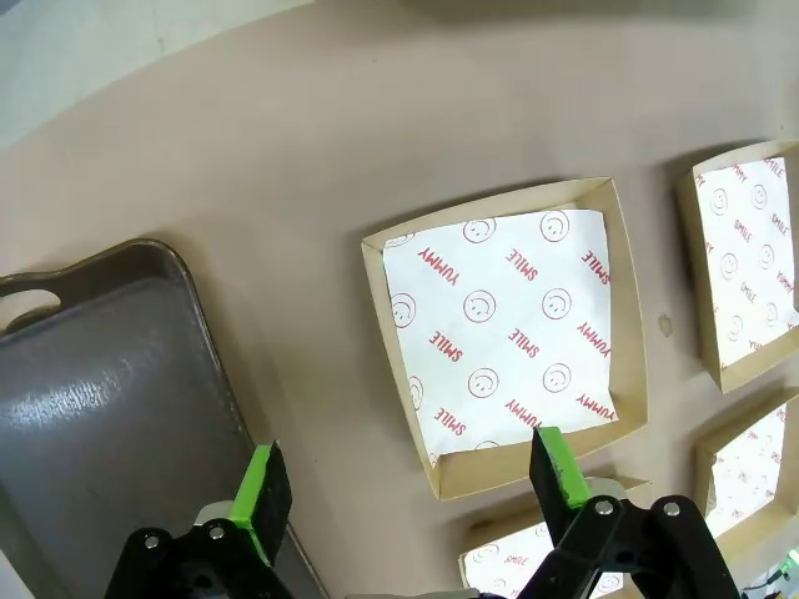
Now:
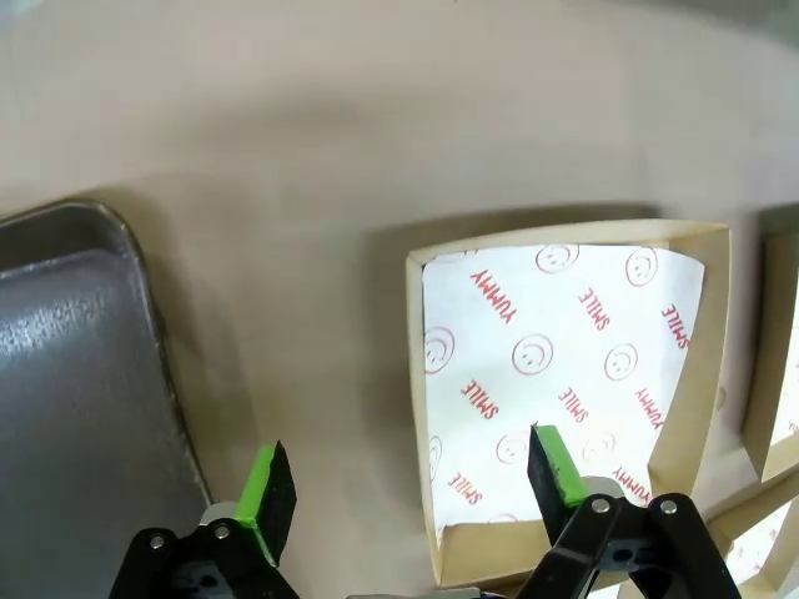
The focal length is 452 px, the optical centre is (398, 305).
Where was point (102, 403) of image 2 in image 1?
[166, 389]
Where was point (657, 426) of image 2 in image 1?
[605, 354]
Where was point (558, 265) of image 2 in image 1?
[482, 235]
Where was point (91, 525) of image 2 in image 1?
[159, 500]
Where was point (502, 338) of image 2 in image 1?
[452, 296]
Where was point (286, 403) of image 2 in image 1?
[302, 367]
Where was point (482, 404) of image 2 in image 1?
[448, 350]
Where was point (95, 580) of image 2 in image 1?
hidden
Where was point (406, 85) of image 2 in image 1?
[350, 129]
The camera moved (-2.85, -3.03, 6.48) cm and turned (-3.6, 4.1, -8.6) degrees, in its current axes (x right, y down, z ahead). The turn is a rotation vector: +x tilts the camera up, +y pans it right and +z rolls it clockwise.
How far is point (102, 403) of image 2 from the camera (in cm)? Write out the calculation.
Match in image 1: (166, 389)
Lens distortion: too large to triangulate
Depth by eye ≈ 16.5 cm
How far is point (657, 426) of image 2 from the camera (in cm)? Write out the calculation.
Match in image 1: (605, 354)
Lens distortion: too large to triangulate
Depth by eye ≈ 19.7 cm
